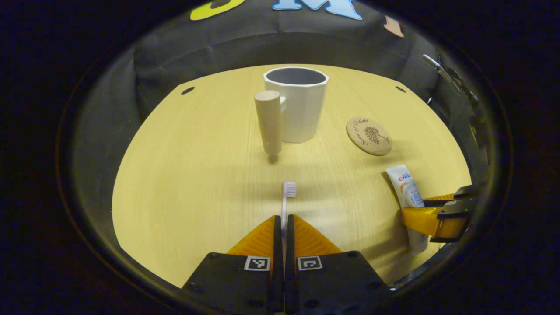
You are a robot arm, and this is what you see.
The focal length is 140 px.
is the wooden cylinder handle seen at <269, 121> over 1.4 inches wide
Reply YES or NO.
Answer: NO
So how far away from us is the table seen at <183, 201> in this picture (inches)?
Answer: 6.3 inches
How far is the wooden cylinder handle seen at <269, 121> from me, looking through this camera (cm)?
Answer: 12.2 centimeters
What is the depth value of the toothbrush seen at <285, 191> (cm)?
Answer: 16.2 centimeters
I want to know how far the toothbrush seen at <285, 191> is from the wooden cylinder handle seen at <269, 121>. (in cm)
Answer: 9.3 centimeters
